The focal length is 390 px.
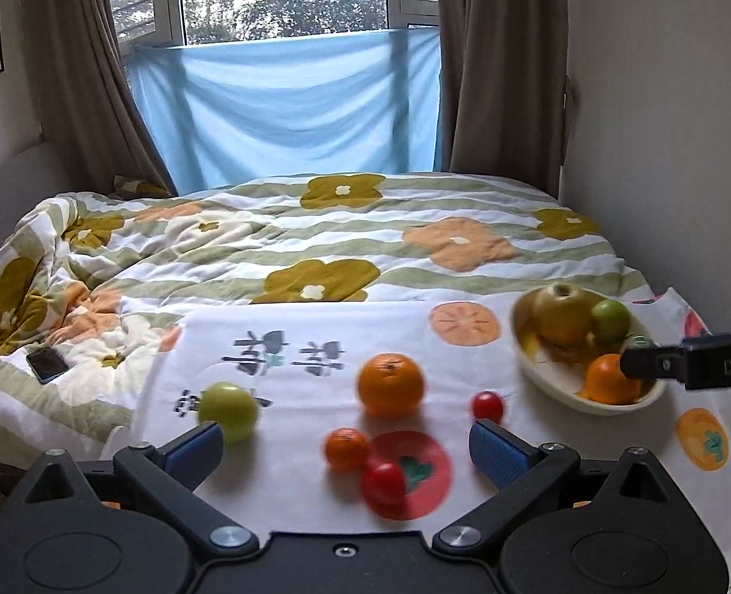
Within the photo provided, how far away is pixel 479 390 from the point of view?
0.364 metres

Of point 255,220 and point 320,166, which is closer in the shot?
point 255,220

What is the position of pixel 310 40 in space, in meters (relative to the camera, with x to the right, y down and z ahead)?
(-0.207, -1.061, 1.335)

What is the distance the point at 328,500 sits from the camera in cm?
27.4

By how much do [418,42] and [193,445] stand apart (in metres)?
1.710

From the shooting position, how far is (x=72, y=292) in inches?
32.21

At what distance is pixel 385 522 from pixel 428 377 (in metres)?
0.158

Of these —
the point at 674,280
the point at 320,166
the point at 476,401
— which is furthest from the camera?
the point at 320,166

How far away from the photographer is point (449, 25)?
1.215 metres

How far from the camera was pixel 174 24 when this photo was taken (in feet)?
3.937

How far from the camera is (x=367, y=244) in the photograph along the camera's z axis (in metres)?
0.959

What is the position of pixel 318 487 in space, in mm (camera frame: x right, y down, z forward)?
(-37, 151, 284)

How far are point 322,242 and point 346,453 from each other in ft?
2.542

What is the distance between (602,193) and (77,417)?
164.7 cm

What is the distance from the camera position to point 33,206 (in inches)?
42.07

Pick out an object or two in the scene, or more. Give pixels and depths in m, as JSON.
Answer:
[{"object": "cloth-covered table", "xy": [300, 333], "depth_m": 0.438}, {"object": "small mandarin", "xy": [345, 447], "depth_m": 0.285}, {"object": "phone", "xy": [46, 364], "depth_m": 0.645}, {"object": "flowered quilt", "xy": [330, 239], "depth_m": 1.015}, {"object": "green apple", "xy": [227, 411], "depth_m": 0.298}]

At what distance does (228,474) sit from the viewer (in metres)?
0.289

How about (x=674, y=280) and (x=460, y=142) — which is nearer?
(x=674, y=280)
